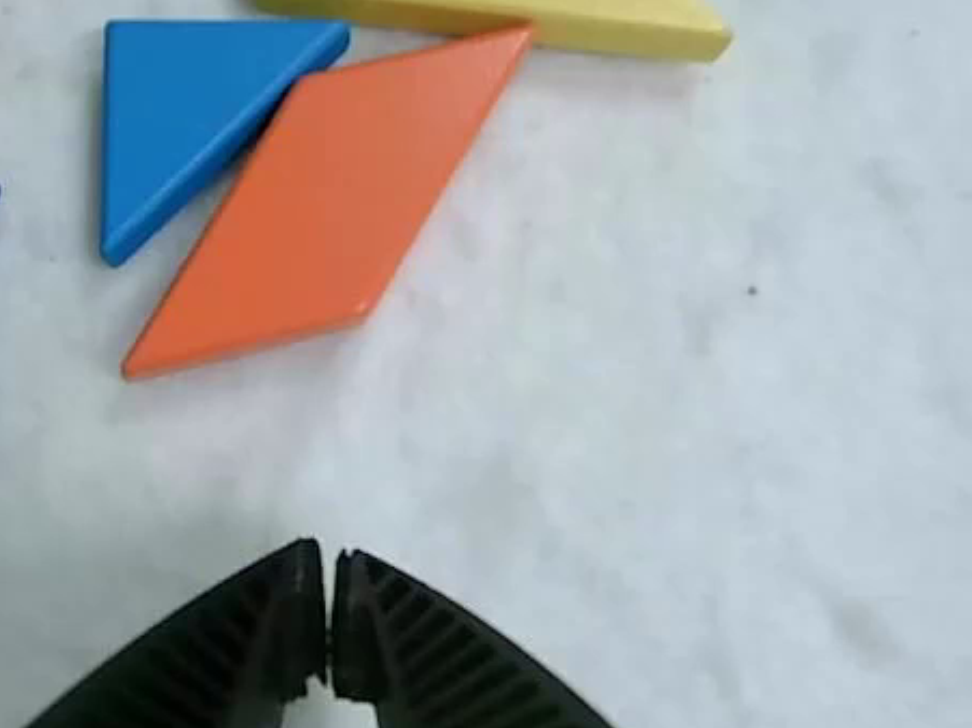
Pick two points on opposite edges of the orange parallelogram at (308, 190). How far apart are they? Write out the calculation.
Physical span ~ 2.5 cm
Edges: (251, 155), (407, 251)
Apparent span = sqrt((407 - 251)**2 + (251 - 155)**2) = 183 px
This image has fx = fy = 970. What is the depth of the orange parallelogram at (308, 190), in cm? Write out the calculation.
Depth = focal length * physical span / apparent span = 970 * 2.5 / 183 = 13.3 cm
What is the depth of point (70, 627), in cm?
13.5
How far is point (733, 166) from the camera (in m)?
0.145
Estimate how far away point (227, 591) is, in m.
0.115
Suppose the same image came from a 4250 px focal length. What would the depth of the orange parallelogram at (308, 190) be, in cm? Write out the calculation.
Depth = focal length * physical span / apparent span = 4250 * 2.5 / 183 = 58.1 cm
